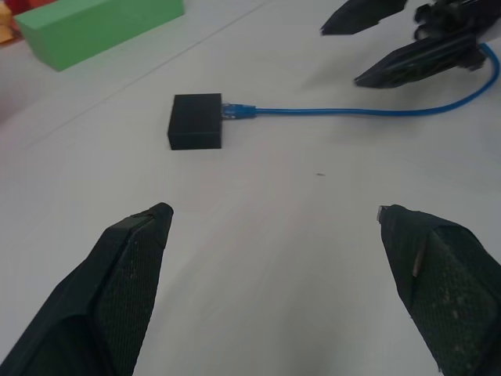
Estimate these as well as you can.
I'd like to know the width of the small black box near [196, 125]. Measure in inches. 1.7
What distance separates the small black box near [196, 125] from the camera (inches)? 10.0
